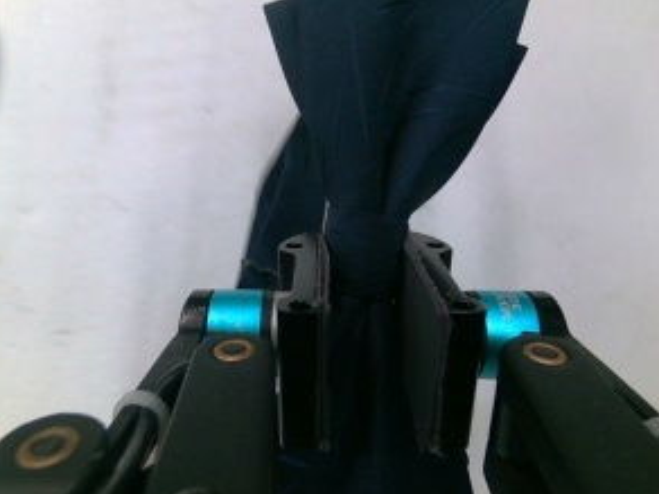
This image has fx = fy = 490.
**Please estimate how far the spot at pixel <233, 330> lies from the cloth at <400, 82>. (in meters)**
Approx. 0.054 m.

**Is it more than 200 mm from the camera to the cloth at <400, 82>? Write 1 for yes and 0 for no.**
0

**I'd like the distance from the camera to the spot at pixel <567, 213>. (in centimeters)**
Approx. 16.1 cm.

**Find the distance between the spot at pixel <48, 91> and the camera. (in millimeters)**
Approx. 189 mm.

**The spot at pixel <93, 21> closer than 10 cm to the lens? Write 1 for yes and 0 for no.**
0

